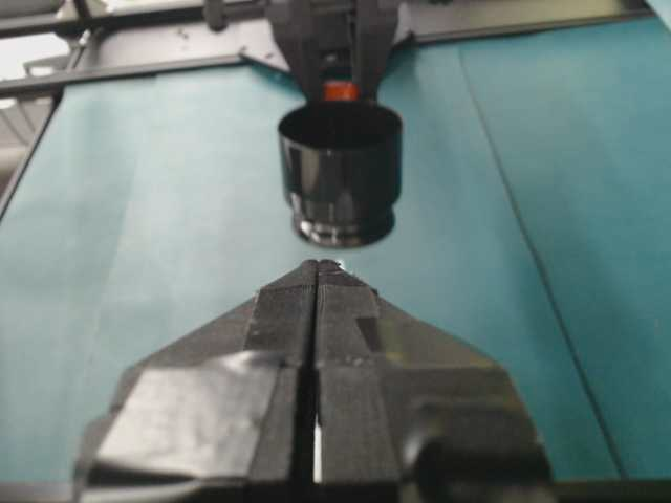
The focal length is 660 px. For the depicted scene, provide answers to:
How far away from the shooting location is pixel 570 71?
70.6 centimetres

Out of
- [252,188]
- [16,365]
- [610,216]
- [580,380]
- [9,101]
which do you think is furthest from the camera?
[9,101]

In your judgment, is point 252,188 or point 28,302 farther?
point 252,188

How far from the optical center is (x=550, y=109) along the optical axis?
65.3 cm

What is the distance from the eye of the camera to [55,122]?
72.0cm

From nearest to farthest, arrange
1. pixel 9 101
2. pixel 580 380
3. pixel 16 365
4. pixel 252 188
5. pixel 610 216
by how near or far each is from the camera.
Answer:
1. pixel 580 380
2. pixel 16 365
3. pixel 610 216
4. pixel 252 188
5. pixel 9 101

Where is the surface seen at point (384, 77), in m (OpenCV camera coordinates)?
(0.039, -0.228, 0.728)

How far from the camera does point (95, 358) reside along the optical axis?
46.4cm

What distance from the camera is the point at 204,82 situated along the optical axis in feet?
2.479

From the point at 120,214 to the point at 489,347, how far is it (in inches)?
13.67

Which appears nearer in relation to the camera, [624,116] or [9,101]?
[624,116]

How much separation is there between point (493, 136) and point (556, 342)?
25.8 centimetres

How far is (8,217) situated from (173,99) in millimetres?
230

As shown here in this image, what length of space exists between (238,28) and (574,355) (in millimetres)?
635

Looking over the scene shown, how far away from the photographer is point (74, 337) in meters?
0.480

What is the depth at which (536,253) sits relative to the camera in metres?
0.506

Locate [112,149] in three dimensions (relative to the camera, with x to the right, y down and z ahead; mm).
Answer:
(-241, -136, 666)

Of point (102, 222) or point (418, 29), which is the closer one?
point (102, 222)

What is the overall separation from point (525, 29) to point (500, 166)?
0.288 metres

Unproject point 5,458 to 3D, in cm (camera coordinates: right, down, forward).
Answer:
(-21.6, 11.1, 40.9)

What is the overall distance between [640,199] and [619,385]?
0.653ft

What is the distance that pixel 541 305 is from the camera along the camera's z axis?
46.6 cm

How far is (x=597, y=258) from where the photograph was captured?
497 millimetres
